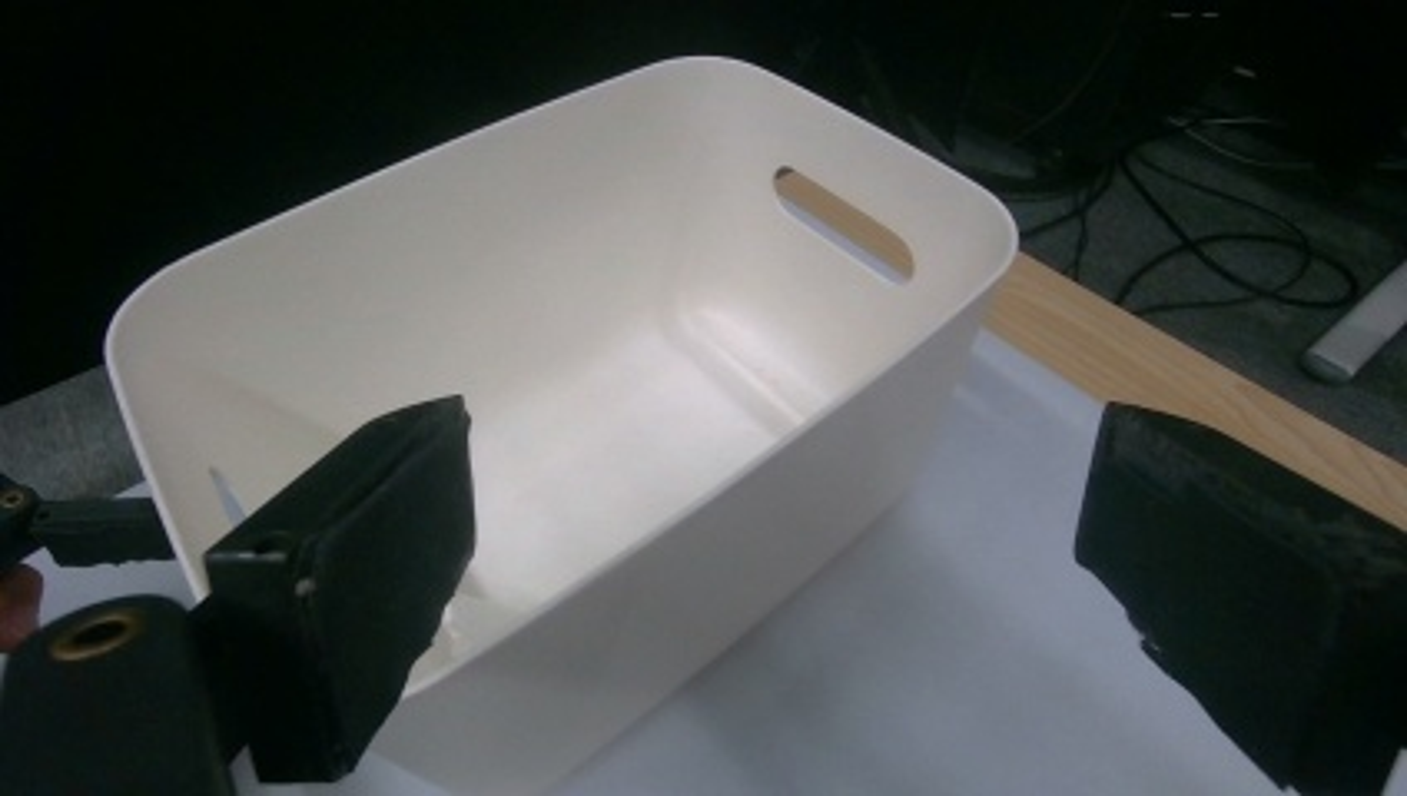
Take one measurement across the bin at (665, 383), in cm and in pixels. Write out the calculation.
Physical span: about 22.0 cm
Opposite edges: (409, 159), (767, 611)
Apparent span = sqrt((767 - 409)^2 + (611 - 159)^2) = 577 px
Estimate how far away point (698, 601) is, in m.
0.224
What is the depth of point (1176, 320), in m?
1.266
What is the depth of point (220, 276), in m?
0.243
